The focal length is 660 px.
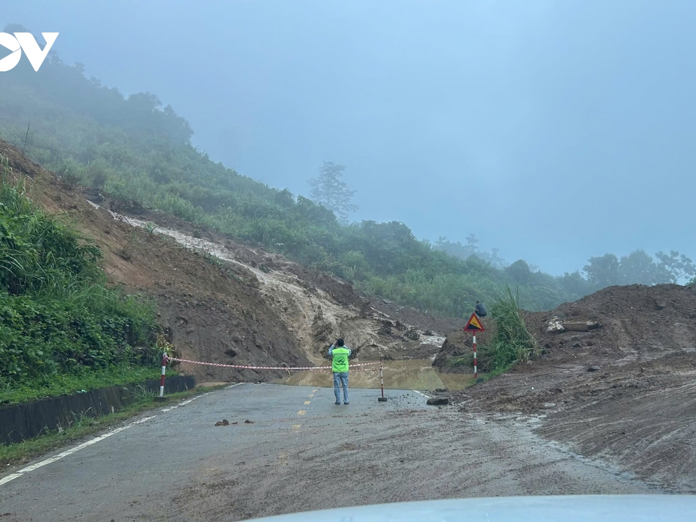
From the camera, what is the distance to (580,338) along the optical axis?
20.2m

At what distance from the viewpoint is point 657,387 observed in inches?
480

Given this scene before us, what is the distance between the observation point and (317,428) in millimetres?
10248

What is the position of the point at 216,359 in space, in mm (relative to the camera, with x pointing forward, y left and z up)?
(23167, 4568, -3433)

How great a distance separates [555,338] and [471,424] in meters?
11.4

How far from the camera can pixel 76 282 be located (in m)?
17.7

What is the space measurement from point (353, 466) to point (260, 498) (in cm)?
153

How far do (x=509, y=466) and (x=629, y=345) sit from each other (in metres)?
14.0

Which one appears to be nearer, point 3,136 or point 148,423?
point 148,423

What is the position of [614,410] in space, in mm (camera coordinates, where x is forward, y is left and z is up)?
(10330, -4231, -2381)

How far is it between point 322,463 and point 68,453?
141 inches

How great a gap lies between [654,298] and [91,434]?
758 inches

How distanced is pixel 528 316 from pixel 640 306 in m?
3.84

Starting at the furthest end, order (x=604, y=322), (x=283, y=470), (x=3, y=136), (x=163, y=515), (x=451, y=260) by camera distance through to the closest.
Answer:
1. (x=451, y=260)
2. (x=3, y=136)
3. (x=604, y=322)
4. (x=283, y=470)
5. (x=163, y=515)

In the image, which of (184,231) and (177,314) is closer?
(177,314)

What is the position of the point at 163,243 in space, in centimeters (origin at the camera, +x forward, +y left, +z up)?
(3154, 868, 83)

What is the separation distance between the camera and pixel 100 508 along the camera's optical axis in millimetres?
5822

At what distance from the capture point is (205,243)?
126 ft

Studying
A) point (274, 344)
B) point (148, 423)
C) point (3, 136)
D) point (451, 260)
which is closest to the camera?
point (148, 423)

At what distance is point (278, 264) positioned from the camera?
4166 cm

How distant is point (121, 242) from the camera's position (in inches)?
1126

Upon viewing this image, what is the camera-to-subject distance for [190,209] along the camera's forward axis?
4527 centimetres
